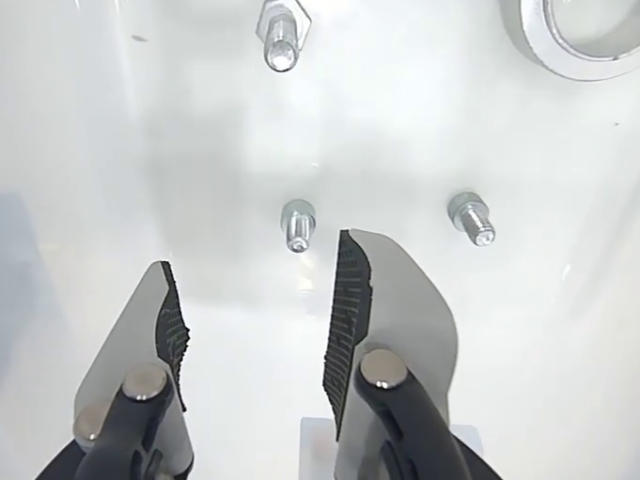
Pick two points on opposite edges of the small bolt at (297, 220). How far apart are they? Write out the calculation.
True size ≈ 1.9 cm
Edge pixels: (294, 200), (303, 252)
Size in pixels = sqrt((303 - 294)^2 + (252 - 200)^2) = 53 px
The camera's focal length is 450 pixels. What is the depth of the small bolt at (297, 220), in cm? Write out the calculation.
Distance = focal length * true size / size in pixels = 450 * 1.9 / 53 = 16.1 cm
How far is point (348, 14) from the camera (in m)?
0.125
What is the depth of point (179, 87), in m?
0.139
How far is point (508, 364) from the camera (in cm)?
21.1
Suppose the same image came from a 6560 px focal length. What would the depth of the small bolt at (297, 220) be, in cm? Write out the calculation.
Distance = focal length * true size / size in pixels = 6560 * 1.9 / 53 = 235.2 cm
